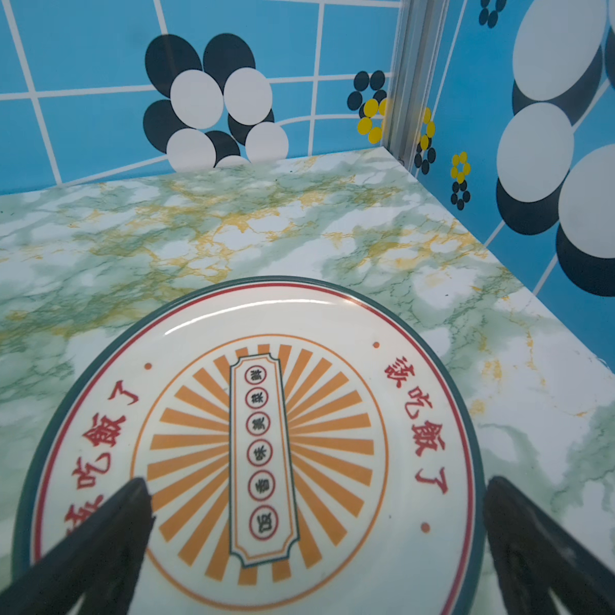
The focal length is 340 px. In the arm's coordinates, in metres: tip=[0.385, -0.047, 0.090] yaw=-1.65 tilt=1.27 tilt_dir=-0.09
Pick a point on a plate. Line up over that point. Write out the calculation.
Plate: at (280, 406)
Going straight down, the gripper lands at: (309, 545)
Offset right in the picture: about -0.014 m
Offset up in the picture: about 0.054 m
Picture right, in the arm's axes = (cos(yaw), sin(yaw)) = (cos(-1.65), sin(-1.65)) = (-0.079, -0.997)
Picture up, in the arm's axes = (-sin(yaw), cos(yaw)) = (0.997, -0.079)
Move = offset right * picture right + offset up * picture up = -0.014 * (-0.079, -0.997) + 0.054 * (0.997, -0.079) = (0.055, 0.010) m
Target = tip + move = (0.385, -0.047) + (0.055, 0.010) = (0.440, -0.037) m
Distance to move = sqrt(0.055^2 + 0.010^2) = 0.056 m
Lined up already (within 0.02 m)? 0.056 >= 0.02, so no
